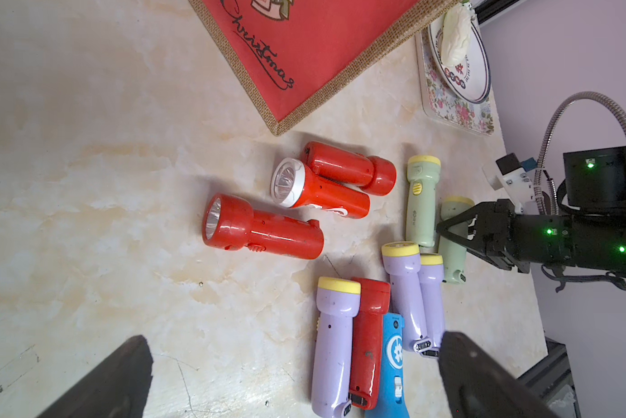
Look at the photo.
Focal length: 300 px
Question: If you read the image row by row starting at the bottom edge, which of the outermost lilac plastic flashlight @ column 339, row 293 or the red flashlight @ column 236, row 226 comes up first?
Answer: the outermost lilac plastic flashlight

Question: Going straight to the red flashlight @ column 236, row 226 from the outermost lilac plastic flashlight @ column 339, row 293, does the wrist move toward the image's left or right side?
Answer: left

